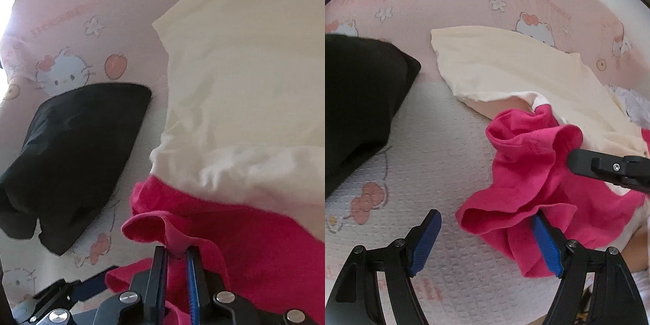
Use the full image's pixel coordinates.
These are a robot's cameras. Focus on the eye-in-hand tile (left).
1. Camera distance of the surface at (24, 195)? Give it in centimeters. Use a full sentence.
Seen from the camera, the surface at (24, 195) lies at a depth of 22.6 centimeters.
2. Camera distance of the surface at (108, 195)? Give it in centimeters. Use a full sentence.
Seen from the camera, the surface at (108, 195) lies at a depth of 27.5 centimeters.
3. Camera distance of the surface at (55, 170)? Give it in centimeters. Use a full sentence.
Seen from the camera, the surface at (55, 170) lies at a depth of 24.6 centimeters.
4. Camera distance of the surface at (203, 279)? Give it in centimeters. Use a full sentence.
Seen from the camera, the surface at (203, 279) lies at a depth of 8.1 centimeters.
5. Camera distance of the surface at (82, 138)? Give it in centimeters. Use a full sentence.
Seen from the camera, the surface at (82, 138) lies at a depth of 26.2 centimeters.
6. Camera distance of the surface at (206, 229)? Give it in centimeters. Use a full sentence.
Seen from the camera, the surface at (206, 229) lies at a depth of 14.5 centimeters.
